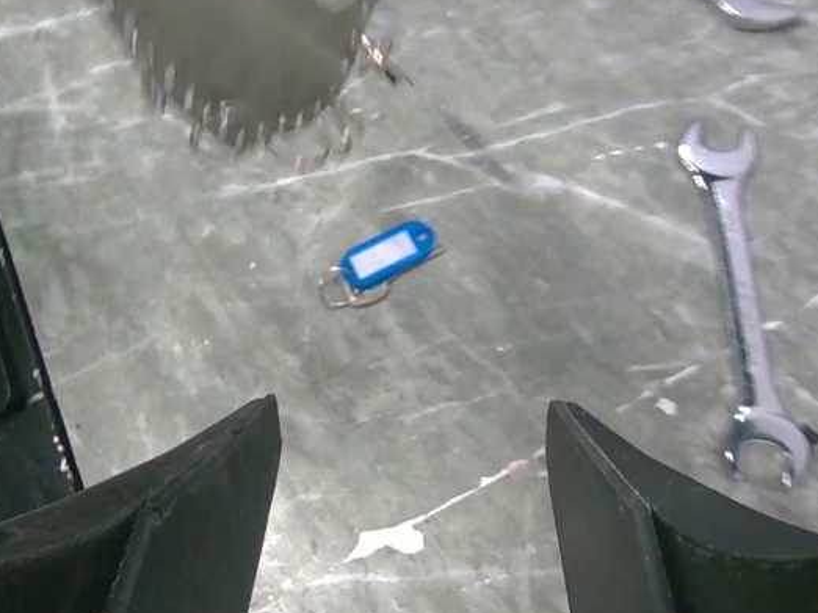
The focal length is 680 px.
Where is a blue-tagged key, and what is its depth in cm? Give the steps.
Pixel: (384, 256)
Endpoints: (327, 304), (427, 226)
Size in the image = √((427 - 327)² + (304 - 226)²) = 127 px
True size ≈ 6.2 cm
Distance from the camera = focal length × true size / size in the image = 680 × 6.2 / 127 = 33.2 cm
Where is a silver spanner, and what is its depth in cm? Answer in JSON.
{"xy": [762, 424], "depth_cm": 27.9}
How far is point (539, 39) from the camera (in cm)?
35.7
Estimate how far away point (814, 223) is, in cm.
30.7
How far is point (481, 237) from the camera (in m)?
0.33
